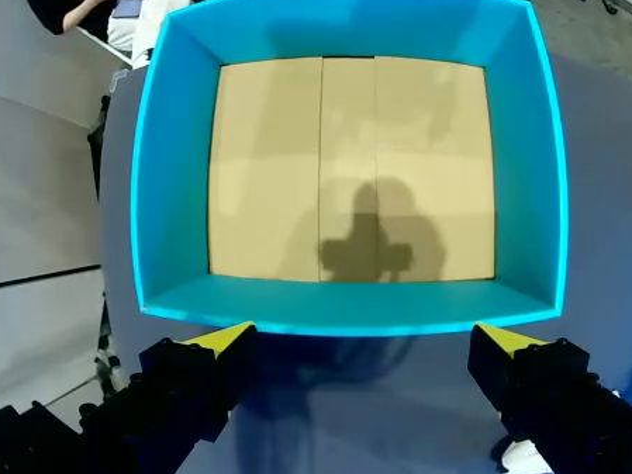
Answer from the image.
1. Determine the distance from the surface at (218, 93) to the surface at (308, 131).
Around 14.2 cm.
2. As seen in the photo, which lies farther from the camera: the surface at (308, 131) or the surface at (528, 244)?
The surface at (308, 131).
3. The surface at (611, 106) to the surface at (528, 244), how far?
Around 34.0 cm.
